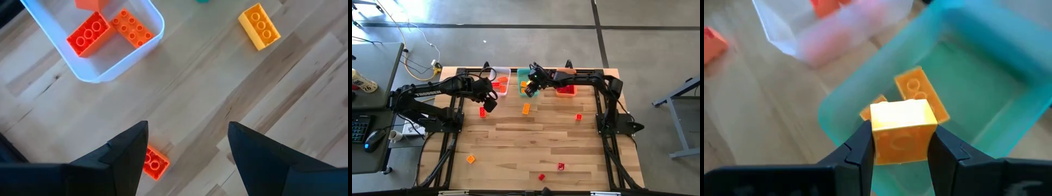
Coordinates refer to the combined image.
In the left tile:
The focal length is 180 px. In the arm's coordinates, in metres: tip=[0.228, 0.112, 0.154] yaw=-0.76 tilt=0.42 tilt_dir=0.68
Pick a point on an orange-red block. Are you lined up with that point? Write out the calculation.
Orange-red block: pixel (156, 162)
Where the gripper would land: (176, 119)
Offset right in the image ~ -0.030 m
Offset up in the image ~ -0.061 m
Image right, in the arm's axes = (cos(yaw), sin(yaw)) = (cos(-0.76), sin(-0.76)) = (0.725, -0.689)
Image up, in the arm's axes = (-sin(yaw), cos(yaw)) = (0.689, 0.725)
Move = offset right * image right + offset up * image up = -0.030 * (0.725, -0.689) + (-0.061) * (0.689, 0.725) = (-0.064, -0.024) m
Goal = tip + move = (0.228, 0.112) + (-0.064, -0.024) = (0.164, 0.088) m
Length of the move = sqrt((-0.064)**2 + (-0.024)**2) = 0.068 m
Lined up (within 0.02 m)? 0.068 >= 0.02, so no
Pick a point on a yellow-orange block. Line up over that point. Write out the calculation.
Yellow-orange block: pixel (260, 25)
Where the gripper would land: (176, 119)
Offset right in the image ~ 0.134 m
Offset up in the image ~ 0.147 m
Image right, in the arm's axes = (cos(yaw), sin(yaw)) = (cos(-0.76), sin(-0.76)) = (0.725, -0.689)
Image up, in the arm's axes = (-sin(yaw), cos(yaw)) = (0.689, 0.725)
Move = offset right * image right + offset up * image up = 0.134 * (0.725, -0.689) + 0.147 * (0.689, 0.725) = (0.198, 0.014) m
Goal = tip + move = (0.228, 0.112) + (0.198, 0.014) = (0.426, 0.126) m
Length of the move = sqrt(0.198**2 + 0.014**2) = 0.198 m
Lined up to begin with (within 0.02 m)? 0.198 >= 0.02, so no
